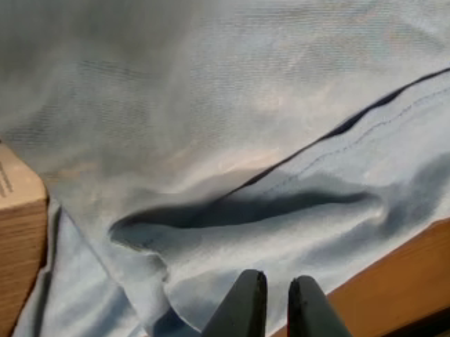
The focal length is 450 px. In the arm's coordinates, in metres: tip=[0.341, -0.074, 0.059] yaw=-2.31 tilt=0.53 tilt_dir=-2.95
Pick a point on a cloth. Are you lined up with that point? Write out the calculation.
Cloth: at (221, 44)
Going straight down, the gripper lands at: (186, 104)
Error right in the image ≈ 0.014 m
Error up in the image ≈ 0.018 m
Image right, in the arm's axes = (cos(yaw), sin(yaw)) = (cos(-2.31), sin(-2.31)) = (-0.674, -0.739)
Image up, in the arm's axes = (-sin(yaw), cos(yaw)) = (0.739, -0.674)
Move = error right × image right + error up × image up = 0.014 × (-0.674, -0.739) + 0.018 × (0.739, -0.674) = (0.004, -0.022) m
New position = tip + move = (0.341, -0.074) + (0.004, -0.022) = (0.345, -0.096) m
Distance to move = √(0.004² + (-0.022)²) = 0.022 m
Lined up (within 0.02 m)? 0.022 ≥ 0.02, so no
